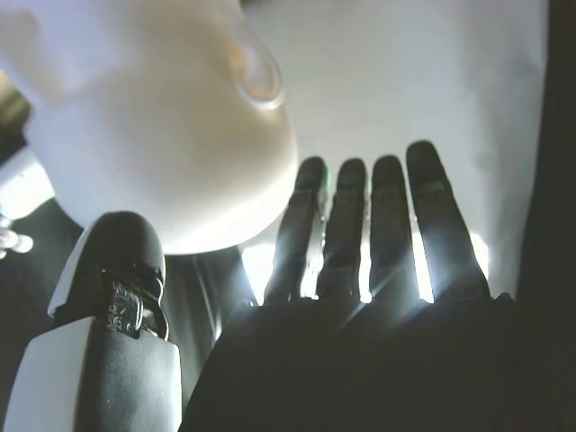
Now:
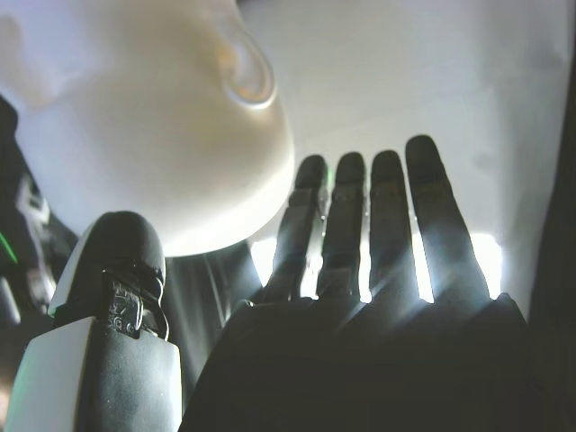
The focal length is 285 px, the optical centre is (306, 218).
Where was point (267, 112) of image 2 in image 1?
[276, 111]
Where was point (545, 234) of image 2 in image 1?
[528, 232]
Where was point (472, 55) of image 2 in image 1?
[456, 64]
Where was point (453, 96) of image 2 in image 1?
[439, 102]
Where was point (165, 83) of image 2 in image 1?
[180, 80]
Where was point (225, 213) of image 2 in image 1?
[235, 209]
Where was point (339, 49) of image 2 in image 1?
[331, 57]
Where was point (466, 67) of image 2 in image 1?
[451, 75]
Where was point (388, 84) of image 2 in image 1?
[378, 90]
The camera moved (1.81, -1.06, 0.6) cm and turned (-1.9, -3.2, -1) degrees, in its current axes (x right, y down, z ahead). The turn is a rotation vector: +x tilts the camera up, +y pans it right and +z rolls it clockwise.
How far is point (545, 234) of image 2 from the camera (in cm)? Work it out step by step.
In image 1: (528, 232)
Lens distortion: too large to triangulate
Depth ~ 46.8 cm
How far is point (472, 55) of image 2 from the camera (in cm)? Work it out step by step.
In image 1: (456, 64)
Lens distortion: too large to triangulate
Depth ~ 37.8 cm
